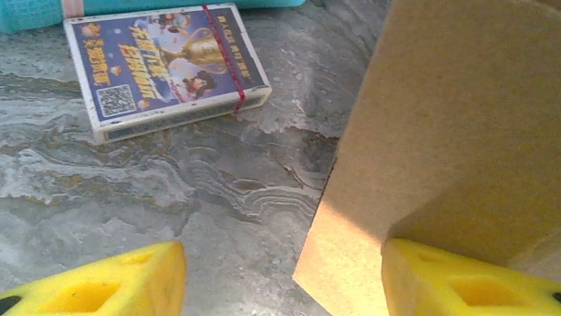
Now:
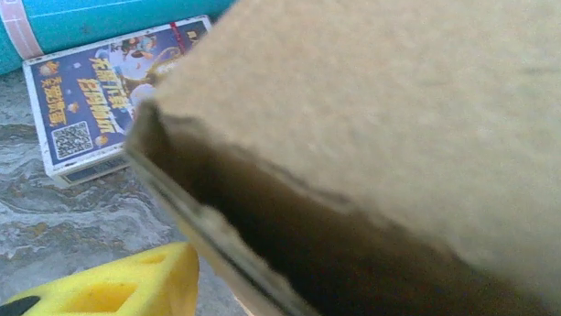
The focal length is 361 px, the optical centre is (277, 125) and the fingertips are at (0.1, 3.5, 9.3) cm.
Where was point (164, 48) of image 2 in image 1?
[197, 27]
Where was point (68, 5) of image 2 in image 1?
out of view
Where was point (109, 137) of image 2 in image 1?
[150, 102]
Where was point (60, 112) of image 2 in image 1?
[104, 73]
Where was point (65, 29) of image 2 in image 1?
out of view
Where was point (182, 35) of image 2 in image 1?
[213, 18]
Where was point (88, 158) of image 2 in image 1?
[132, 118]
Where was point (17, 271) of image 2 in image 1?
[55, 216]
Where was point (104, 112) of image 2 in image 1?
[145, 78]
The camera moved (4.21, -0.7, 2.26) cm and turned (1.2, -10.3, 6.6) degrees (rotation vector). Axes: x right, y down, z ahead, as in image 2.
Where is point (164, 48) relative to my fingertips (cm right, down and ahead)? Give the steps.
Same point in image 1: (197, 27)
Lens distortion: small
Corrected for the turn = (197, 27) rotated by (-1.2, 10.3, -6.6) degrees = (253, 43)
Disparity in x = 253 − 164 = 89 px
Pixels from centre = 253 − 277 = -24 px
Depth = (focal length × move right − pixels from centre × move ahead) / disparity = (361 × 4.21 − (-24) × 2.26) / 89 = (1519.81 − (-54.24)) / 89 = 1574.05 / 89 = 17.7 cm
Right of the camera = (x − centre x) × depth / focal length = (164 − 277) × 17.7 / 361 = -5.5 cm
Down from the camera = (y − centre y) × depth / focal length = (48 − 125) × 17.7 / 361 = -3.8 cm
Offset = (right, down, depth) − fingertips = (-5.5, -3.8, 17.7) − (0.1, 3.5, 9.3) = (-5.6, -7.3, 8.4) cm
Between the fingers? no
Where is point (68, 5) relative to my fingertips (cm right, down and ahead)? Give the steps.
Same point in image 1: out of view, so can't triangulate
Estimated depth ≈ 16.1 cm
Right of the camera ≈ -9.5 cm
Down from the camera ≈ -5.4 cm
Offset = (right, down, depth) − fingertips = (-9.5, -5.4, 16.1) − (0.1, 3.5, 9.3) = (-9.6, -8.9, 6.8) cm
Between the fingers? no
